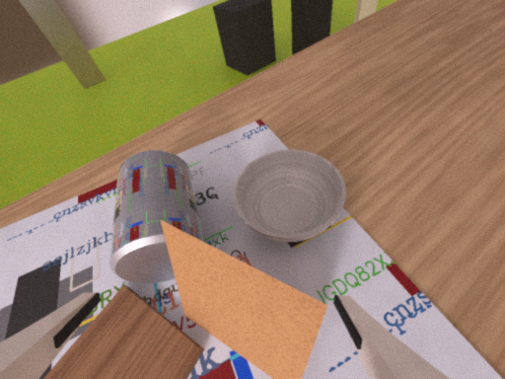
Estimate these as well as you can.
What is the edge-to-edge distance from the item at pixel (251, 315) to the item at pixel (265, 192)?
approximately 2 in
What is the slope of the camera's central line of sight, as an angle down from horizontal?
approximately 50°
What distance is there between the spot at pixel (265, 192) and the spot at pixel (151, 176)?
approximately 5 in
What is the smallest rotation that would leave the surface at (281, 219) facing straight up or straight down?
approximately 0°
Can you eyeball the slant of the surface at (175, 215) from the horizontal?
approximately 44°
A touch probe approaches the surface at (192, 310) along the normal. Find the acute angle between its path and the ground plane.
approximately 20°
